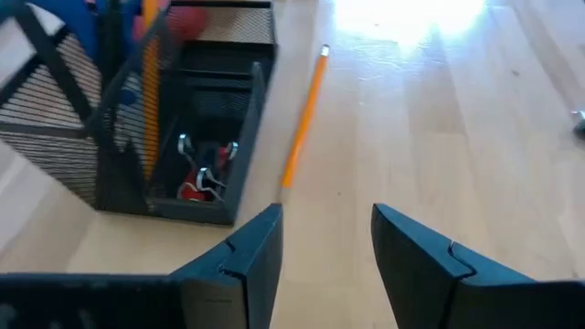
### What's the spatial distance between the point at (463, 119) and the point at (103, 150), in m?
Looks like 0.273 m.

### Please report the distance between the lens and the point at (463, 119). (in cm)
26.0 cm from the camera.

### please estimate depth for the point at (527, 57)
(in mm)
307 mm, roughly.

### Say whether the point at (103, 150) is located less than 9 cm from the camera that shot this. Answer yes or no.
No

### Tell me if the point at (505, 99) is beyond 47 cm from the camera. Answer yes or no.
No

